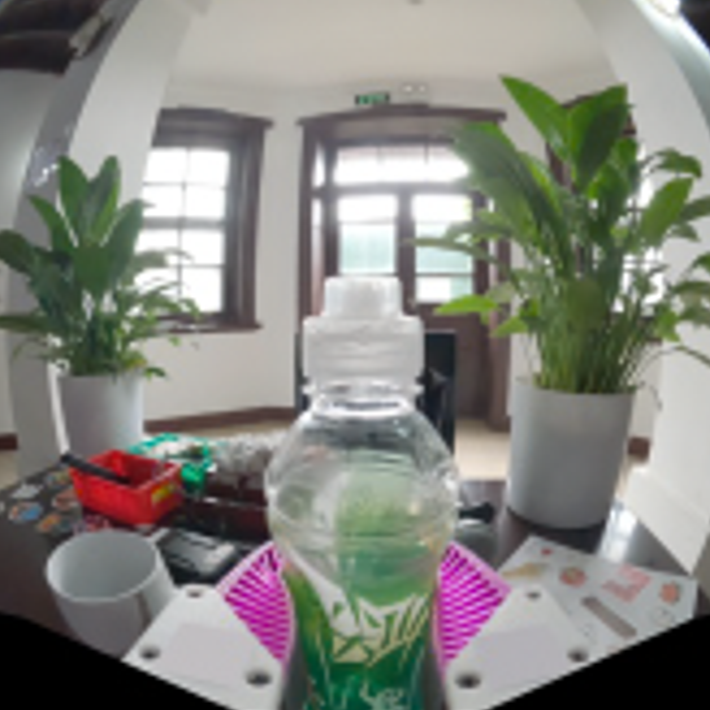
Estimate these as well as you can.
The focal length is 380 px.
Measure the white cup at <106, 586> to the surface at <205, 482>, straight line. -> 0.24 meters
Does the surface at <227, 292> lie farther from the camera than the white cup at <106, 586>? (Y/N) -> Y
Which is more close to camera, the surface at <569, 413> or the surface at <409, 300>? -> the surface at <569, 413>
What is the true 3D distance from the surface at <409, 300> to the surface at <400, 196>? -> 1.03 meters
Under 0.4 meters from the camera, the surface at <452, 430>? (Y/N) -> N
What distance is the surface at <400, 196> from the camera at? -> 3.43 meters
What depth does the camera see the surface at <205, 482> at? -> 0.41 meters
Estimate how far the surface at <569, 413> lies from the surface at <322, 235> in the physical scene. -> 3.47 meters
